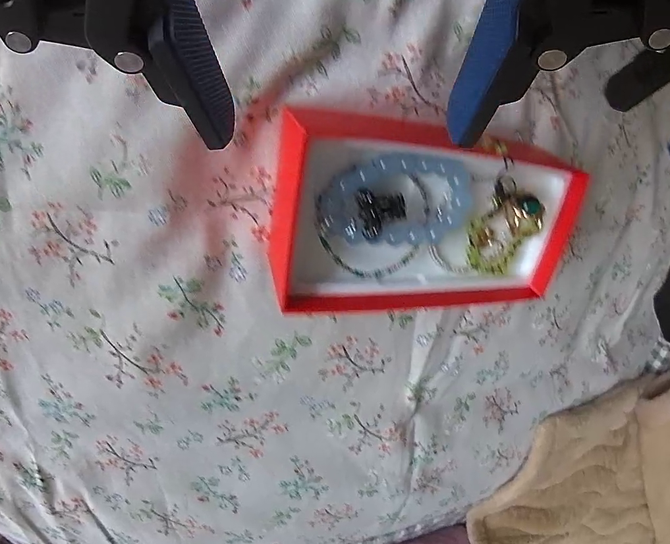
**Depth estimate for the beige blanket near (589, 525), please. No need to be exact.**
53 cm

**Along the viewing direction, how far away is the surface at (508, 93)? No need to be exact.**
8 cm

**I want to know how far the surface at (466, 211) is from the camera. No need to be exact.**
21 cm

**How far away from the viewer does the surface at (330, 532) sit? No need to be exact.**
39 cm

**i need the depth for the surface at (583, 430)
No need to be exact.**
46 cm

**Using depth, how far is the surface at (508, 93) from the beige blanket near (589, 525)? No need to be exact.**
81 cm

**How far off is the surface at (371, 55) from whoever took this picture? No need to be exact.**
19 cm

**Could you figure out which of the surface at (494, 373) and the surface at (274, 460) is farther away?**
the surface at (494, 373)

